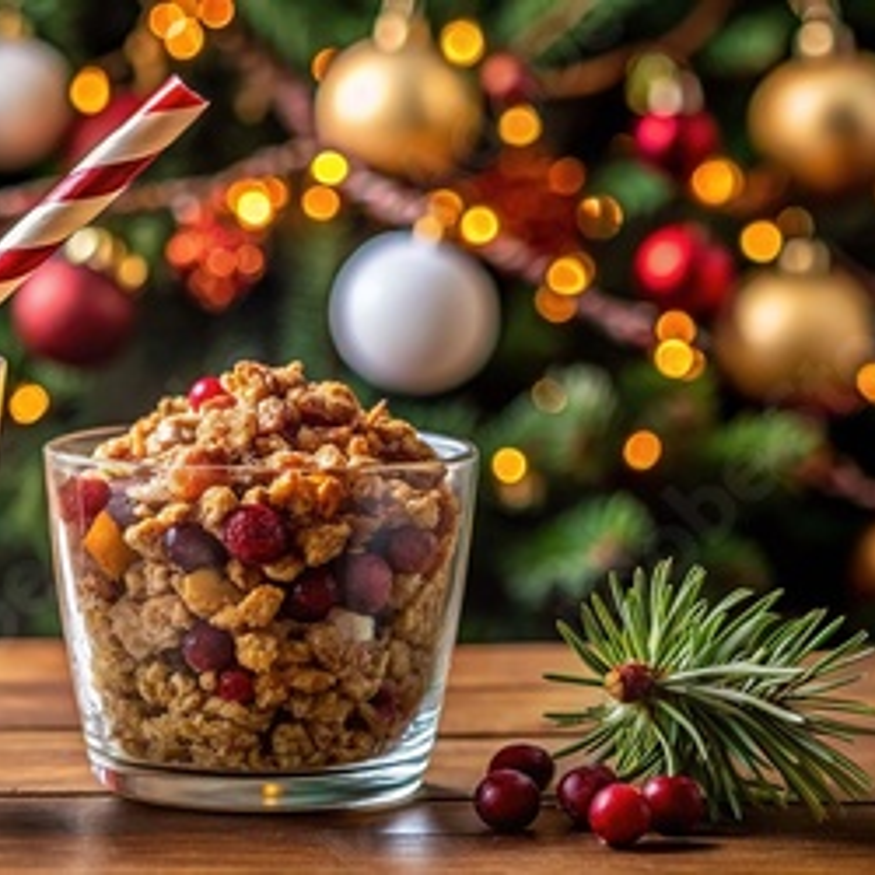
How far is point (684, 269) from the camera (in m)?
1.08
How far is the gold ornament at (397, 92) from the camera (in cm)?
103.5
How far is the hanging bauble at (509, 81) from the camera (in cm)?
109.0
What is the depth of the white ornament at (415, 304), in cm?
104.3
